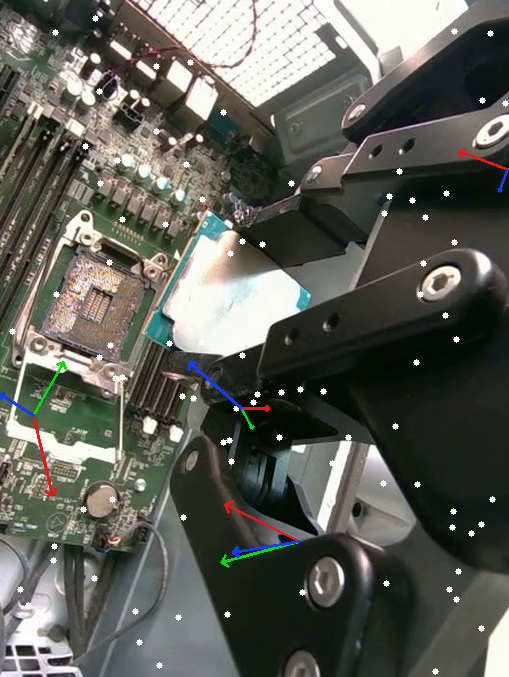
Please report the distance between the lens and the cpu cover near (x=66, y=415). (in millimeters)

275 millimeters

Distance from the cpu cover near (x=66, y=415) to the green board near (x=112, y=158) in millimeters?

164 millimeters

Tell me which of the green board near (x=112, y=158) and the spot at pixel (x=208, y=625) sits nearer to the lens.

The spot at pixel (x=208, y=625)

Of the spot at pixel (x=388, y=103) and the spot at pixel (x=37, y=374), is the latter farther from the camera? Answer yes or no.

Yes

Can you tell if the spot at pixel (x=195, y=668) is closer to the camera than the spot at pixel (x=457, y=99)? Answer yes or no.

No

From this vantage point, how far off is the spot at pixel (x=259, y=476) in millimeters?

106 millimeters

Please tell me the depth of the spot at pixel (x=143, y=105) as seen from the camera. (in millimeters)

286 millimeters

